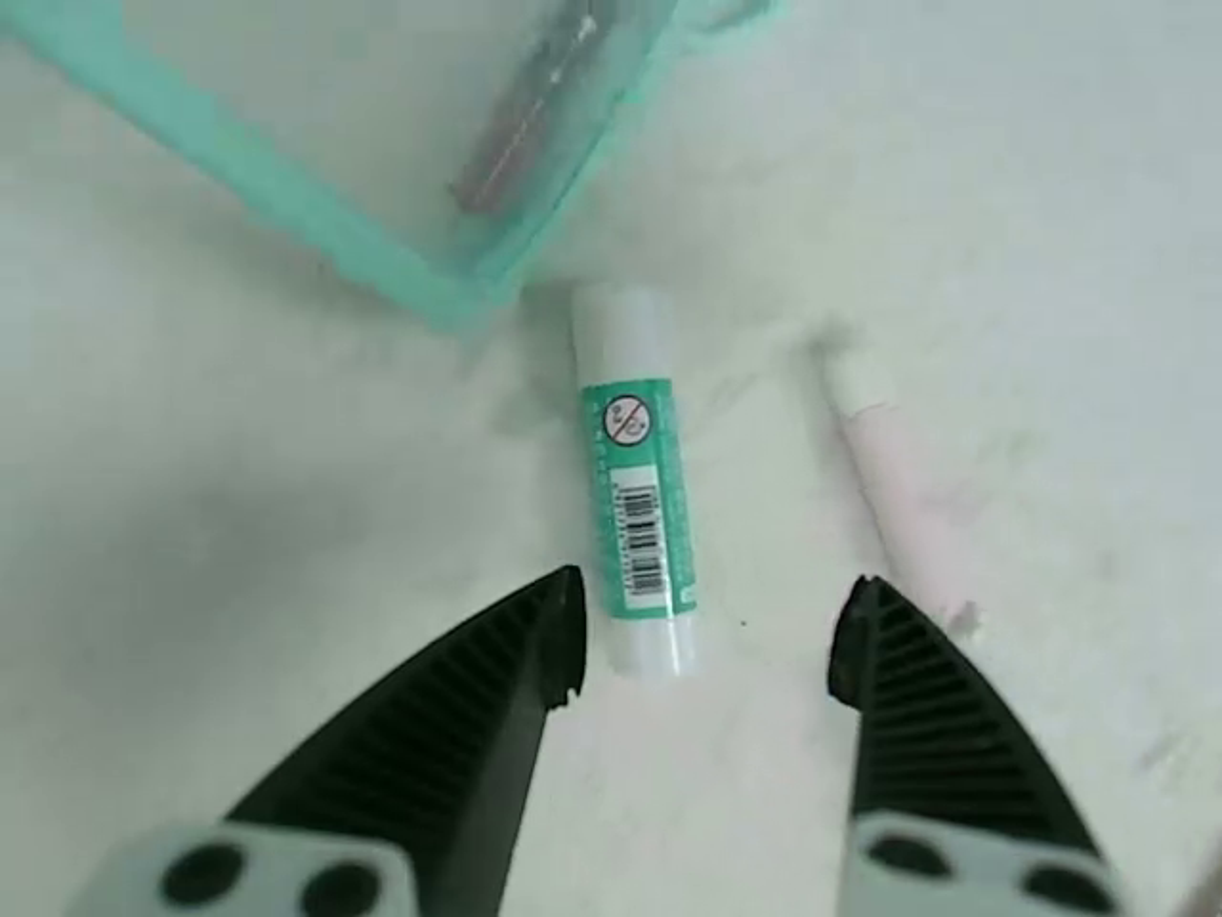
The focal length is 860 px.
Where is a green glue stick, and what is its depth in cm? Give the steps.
Pixel: (631, 419)
Edge pixels: (616, 287), (657, 676)
Span in the image = √((657 - 616)² + (676 - 287)²) = 391 px
Real span ≈ 8.7 cm
Depth = focal length · real span / span in the image = 860 · 8.7 / 391 = 19.1 cm
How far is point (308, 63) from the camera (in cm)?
19.1
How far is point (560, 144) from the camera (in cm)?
19.7
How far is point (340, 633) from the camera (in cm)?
19.5
